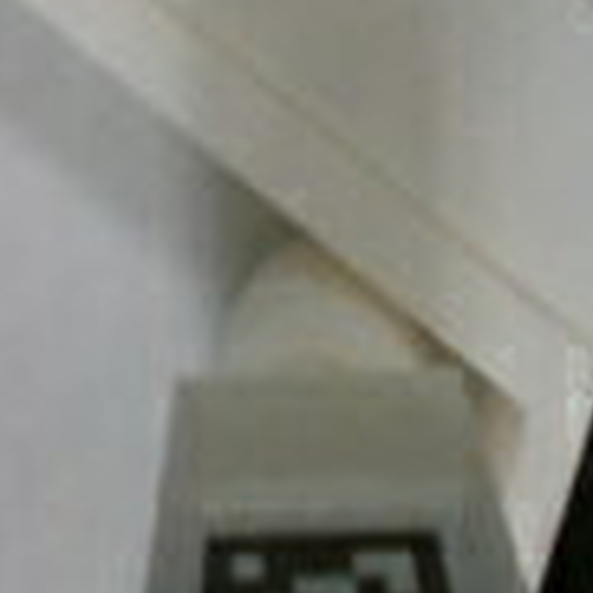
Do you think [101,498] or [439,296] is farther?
[101,498]

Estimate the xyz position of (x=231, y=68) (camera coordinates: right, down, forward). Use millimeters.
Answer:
(-8, -15, 119)

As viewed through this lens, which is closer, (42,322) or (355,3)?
(355,3)

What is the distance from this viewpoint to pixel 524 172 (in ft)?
0.38

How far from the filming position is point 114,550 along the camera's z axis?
154 millimetres

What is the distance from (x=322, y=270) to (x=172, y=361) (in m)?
0.03

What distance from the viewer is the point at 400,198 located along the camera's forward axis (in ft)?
0.39

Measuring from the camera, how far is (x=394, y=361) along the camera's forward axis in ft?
0.41

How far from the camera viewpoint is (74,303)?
15.1cm

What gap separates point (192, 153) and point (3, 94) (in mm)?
28

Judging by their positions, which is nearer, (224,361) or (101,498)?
(224,361)

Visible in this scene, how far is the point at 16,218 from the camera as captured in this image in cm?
15.0

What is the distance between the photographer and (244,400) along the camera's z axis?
0.323ft

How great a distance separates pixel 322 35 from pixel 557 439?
0.04 m

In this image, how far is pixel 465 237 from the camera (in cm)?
11.8

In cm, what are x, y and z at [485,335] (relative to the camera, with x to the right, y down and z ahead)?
(2.2, 0.3, 11.9)

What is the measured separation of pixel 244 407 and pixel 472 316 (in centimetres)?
3.3

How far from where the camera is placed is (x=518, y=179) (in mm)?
117

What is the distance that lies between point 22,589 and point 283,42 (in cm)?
7.0

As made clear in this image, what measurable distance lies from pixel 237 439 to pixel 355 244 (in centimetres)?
3.0

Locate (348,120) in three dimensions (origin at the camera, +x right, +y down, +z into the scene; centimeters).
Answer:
(0.6, -1.1, 11.8)
